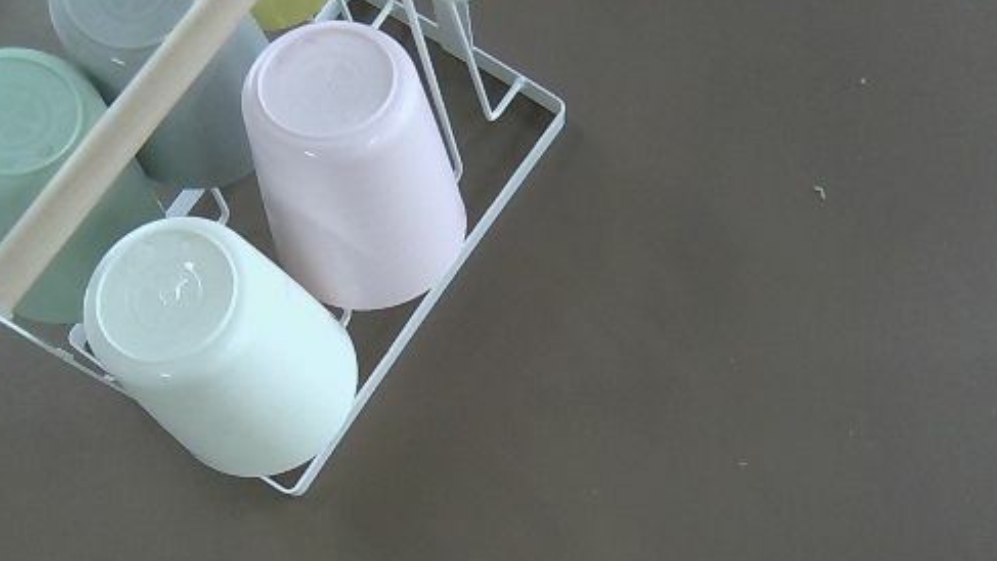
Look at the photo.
Planning a pinch grasp on the cup at pixel <203, 328>: how wide is it (mm)? Answer: Something like 62 millimeters.
How much does the cup at pixel <203, 328> measure along its longest side (mm)? Answer: I'd guess 99 millimeters.
